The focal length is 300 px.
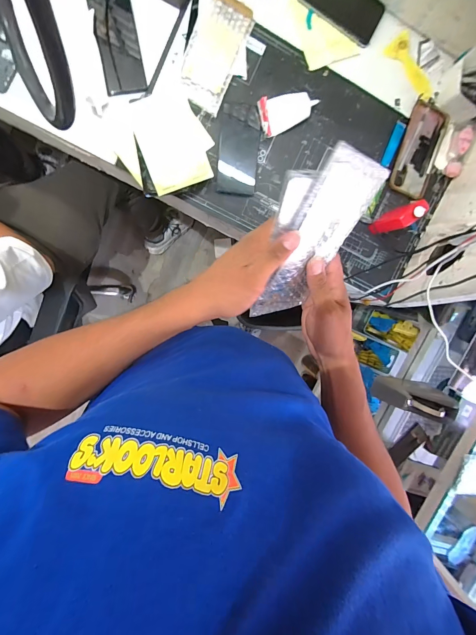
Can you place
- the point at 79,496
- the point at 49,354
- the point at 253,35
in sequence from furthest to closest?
the point at 253,35
the point at 49,354
the point at 79,496

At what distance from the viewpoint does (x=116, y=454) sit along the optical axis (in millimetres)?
163

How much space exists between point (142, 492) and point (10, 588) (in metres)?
0.056

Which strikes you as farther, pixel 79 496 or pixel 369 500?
pixel 369 500

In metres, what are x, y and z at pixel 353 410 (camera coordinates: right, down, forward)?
(0.143, 0.115, 0.372)

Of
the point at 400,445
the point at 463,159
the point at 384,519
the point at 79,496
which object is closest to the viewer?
the point at 79,496

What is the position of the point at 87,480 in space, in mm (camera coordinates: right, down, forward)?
(-76, 82, 151)

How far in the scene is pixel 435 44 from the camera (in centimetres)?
54.9

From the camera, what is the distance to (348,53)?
542 millimetres

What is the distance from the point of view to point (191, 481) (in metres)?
0.160

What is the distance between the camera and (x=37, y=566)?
123mm

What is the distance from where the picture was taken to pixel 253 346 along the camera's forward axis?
368 millimetres

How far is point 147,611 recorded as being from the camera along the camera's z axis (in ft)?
0.385

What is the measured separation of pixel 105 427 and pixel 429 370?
4.088 feet

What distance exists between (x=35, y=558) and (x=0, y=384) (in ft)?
0.684

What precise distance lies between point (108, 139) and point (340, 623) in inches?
26.08

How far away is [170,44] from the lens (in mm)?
521

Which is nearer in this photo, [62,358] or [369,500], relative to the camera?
[369,500]

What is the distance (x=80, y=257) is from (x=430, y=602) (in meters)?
0.859

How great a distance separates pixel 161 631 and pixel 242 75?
692mm

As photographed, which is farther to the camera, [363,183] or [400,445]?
[400,445]

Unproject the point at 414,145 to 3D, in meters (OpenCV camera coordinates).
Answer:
(0.333, -0.325, 0.568)

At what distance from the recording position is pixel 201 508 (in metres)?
0.151
